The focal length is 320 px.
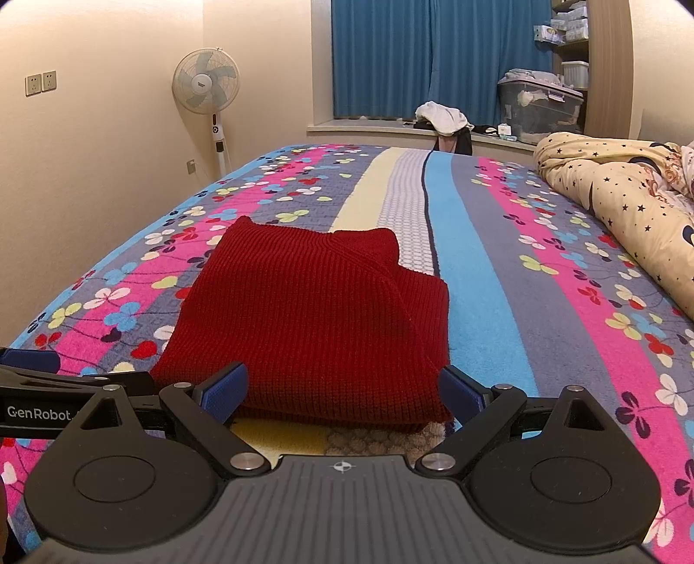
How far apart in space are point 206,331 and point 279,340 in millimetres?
76

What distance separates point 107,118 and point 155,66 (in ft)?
1.632

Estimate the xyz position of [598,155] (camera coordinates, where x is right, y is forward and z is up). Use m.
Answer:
(0.917, 0.836, 0.492)

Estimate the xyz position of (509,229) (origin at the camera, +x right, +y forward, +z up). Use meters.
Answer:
(0.369, 0.658, 0.137)

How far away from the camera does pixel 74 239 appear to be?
1.092m

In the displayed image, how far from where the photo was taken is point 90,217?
1.177 metres

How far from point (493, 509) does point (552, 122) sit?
2.409m

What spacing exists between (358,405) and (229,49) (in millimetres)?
2360

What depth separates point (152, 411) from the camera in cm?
7.8

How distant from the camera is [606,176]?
705 millimetres

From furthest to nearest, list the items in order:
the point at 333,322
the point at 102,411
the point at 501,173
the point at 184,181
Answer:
the point at 184,181 > the point at 501,173 > the point at 333,322 > the point at 102,411

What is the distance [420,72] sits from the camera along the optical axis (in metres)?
2.097

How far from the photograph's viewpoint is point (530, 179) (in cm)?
114.0

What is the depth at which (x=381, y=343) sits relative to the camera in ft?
0.874

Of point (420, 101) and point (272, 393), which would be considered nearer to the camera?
point (272, 393)

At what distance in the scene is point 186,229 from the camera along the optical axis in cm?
64.1

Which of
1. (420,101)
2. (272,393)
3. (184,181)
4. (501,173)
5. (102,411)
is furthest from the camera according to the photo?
(420,101)

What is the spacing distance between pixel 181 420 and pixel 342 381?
179mm

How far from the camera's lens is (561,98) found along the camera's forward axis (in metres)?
1.500

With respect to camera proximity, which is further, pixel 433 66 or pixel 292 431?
pixel 433 66

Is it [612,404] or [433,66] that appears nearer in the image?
[612,404]

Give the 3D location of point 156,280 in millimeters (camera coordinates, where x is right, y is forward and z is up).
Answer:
(-309, 468, 17)

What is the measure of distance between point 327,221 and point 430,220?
8.64 inches
